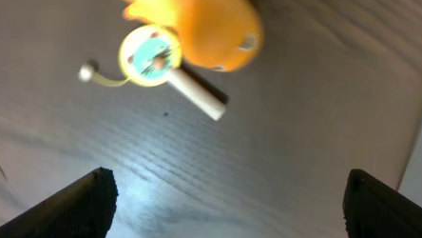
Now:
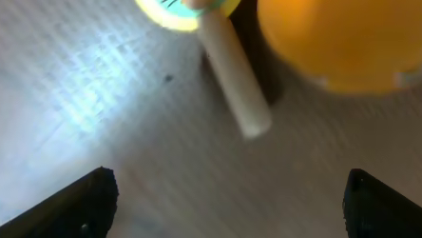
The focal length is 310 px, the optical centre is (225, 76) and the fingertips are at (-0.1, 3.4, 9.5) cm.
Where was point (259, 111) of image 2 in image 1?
[214, 104]
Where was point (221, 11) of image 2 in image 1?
[173, 65]
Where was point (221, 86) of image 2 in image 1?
[190, 100]
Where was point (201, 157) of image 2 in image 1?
[203, 151]
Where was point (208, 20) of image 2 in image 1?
[170, 72]
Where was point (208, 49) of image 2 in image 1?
[176, 85]
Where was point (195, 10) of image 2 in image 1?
[161, 71]
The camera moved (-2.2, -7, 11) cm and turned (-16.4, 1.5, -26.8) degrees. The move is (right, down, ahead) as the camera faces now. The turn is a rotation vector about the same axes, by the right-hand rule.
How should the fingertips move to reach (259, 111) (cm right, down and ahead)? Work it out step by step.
In image 1: (214, 104)
Lens distortion: small
Without the rotation = (214, 104) rotated by (16.4, -1.5, 26.8) degrees = (215, 8)
Shift in y = 8 - 111 = -103 px
Pixels from centre = 8 - 76 = -68 px
Depth = (focal length * move down - pixels from centre * move ahead) / shift = (310 * (-7) - (-68) * 11) / (-103) = (-2170 - (-748)) / (-103) = -1422 / (-103) = 13.8 cm
Right of the camera = (x - centre x) * depth / focal length = (259 - 225) * 13.8 / 310 = 1.5 cm
Down from the camera = (y - centre y) * depth / focal length = (111 - 76) * 13.8 / 310 = 1.6 cm
Offset = (right, down, depth) - fingertips = (1.5, 1.6, 13.8) - (-0.1, 3.4, 9.5) = (1.6, -1.8, 4.3) cm
Between the fingers? no
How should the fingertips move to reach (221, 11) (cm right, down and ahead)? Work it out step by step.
In image 1: (173, 65)
Lens distortion: small
Without the rotation = (173, 65) rotated by (16.4, -1.5, 26.8) degrees = (194, -51)
Shift in y = -51 - 11 = -62 px
Pixels from centre = -51 - 76 = -127 px
Depth = (focal length * move down - pixels from centre * move ahead) / shift = (310 * (-7) - (-127) * 11) / (-62) = (-2170 - (-1397)) / (-62) = -773 / (-62) = 12.5 cm
Right of the camera = (x - centre x) * depth / focal length = (221 - 225) * 12.5 / 310 = -0.2 cm
Down from the camera = (y - centre y) * depth / focal length = (11 - 76) * 12.5 / 310 = -2.6 cm
Offset = (right, down, depth) - fingertips = (-0.2, -2.6, 12.5) - (-0.1, 3.4, 9.5) = (-0.1, -6.0, 3.0) cm
Between the fingers? no
